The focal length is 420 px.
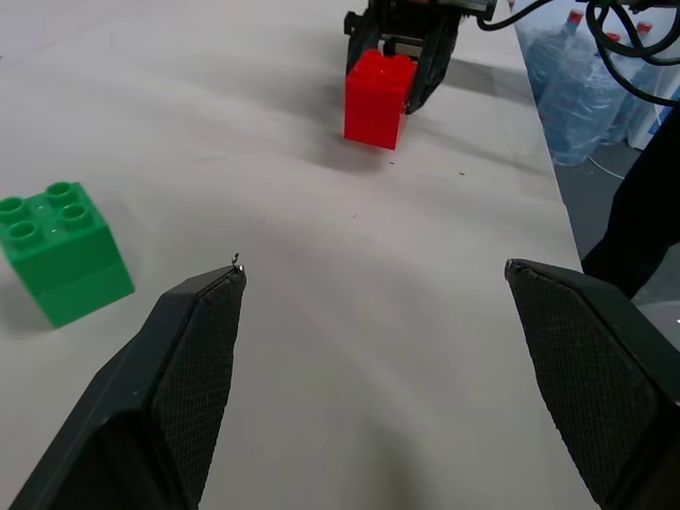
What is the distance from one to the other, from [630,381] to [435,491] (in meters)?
0.09

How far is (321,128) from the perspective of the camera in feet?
0.95

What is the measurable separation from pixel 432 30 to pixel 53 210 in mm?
232

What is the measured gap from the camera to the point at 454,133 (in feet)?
1.01

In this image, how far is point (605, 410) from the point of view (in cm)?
6.6

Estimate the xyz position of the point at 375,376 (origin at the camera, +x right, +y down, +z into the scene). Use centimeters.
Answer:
(1.4, 4.6, 15.9)

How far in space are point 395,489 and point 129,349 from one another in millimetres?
103

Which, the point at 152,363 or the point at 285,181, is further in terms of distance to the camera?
the point at 285,181

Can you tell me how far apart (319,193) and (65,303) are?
0.445 ft

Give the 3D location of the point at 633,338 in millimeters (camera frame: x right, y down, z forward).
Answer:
(46, 13, 64)

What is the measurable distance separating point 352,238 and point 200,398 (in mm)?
151

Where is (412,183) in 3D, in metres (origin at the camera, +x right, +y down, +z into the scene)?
(0.045, -0.045, 0.257)

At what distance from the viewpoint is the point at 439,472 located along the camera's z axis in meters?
0.14

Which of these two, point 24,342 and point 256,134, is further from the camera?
point 256,134

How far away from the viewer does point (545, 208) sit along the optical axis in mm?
252

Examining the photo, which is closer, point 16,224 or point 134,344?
point 134,344

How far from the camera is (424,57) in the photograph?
0.25 m

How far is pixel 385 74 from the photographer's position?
0.744 ft

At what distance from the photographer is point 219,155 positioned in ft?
0.85

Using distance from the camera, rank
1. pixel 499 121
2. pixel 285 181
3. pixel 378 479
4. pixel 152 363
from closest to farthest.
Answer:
1. pixel 152 363
2. pixel 378 479
3. pixel 285 181
4. pixel 499 121

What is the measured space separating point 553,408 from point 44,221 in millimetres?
167

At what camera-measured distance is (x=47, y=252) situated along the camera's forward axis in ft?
0.46

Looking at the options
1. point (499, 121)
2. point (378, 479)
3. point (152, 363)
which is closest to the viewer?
point (152, 363)
